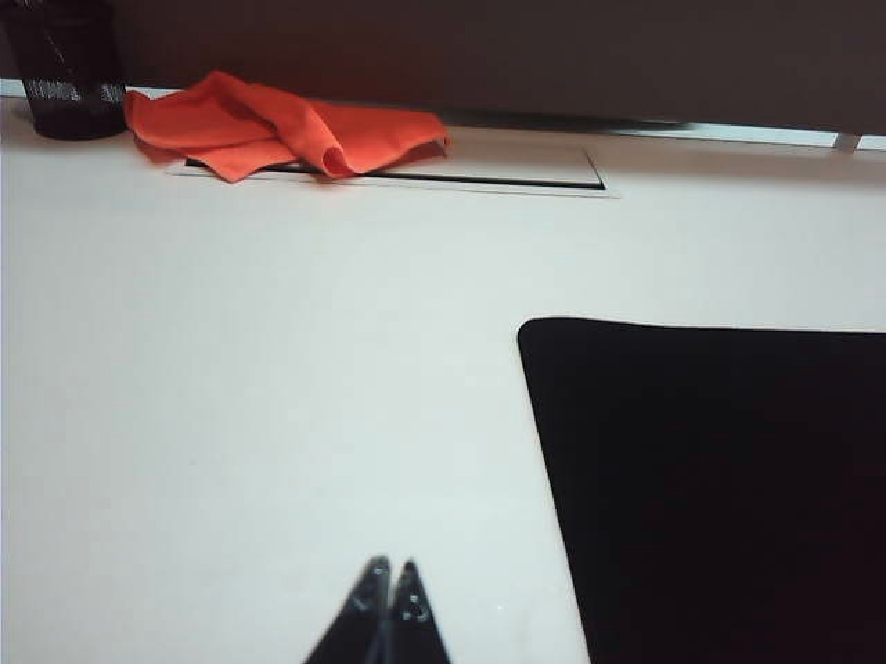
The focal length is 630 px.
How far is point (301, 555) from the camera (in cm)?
26.8
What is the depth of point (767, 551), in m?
0.285
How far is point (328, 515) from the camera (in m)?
0.284
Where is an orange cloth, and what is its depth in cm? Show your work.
Location: (236, 125)
Opposite edges: (125, 106), (395, 160)
Size in the image = √((395 - 125)² + (160 - 106)²) = 275 px
Actual size ≈ 25.0 cm
Distance = focal length · actual size / size in the image = 630 · 25.0 / 275 = 57.3 cm
